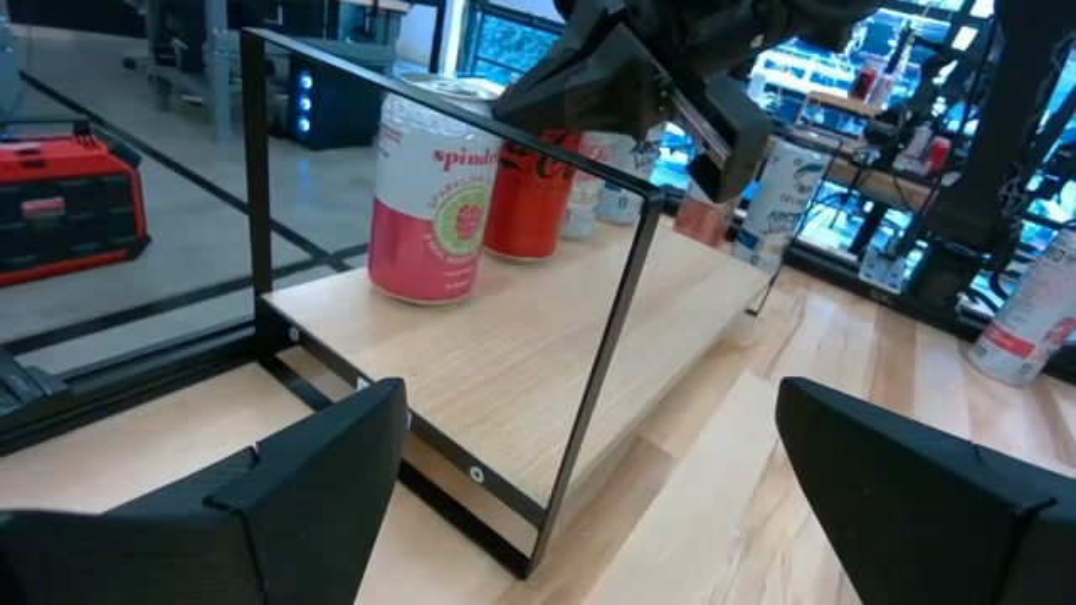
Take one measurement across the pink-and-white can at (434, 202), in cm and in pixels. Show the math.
Real size ≈ 6.4 cm
Opposite edges: (374, 194), (489, 211)
Size in the image = sqrt((489 - 374)^2 + (211 - 194)^2) = 116 px
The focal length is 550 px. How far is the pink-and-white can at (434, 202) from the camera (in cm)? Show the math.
Distance from the camera = focal length * real size / size in the image = 550 * 6.4 / 116 = 30.3 cm
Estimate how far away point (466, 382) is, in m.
0.287
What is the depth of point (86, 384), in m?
0.257
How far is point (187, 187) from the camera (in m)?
2.232
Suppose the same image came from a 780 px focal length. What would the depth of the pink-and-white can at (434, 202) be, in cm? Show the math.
Distance from the camera = focal length * real size / size in the image = 780 * 6.4 / 116 = 43.0 cm
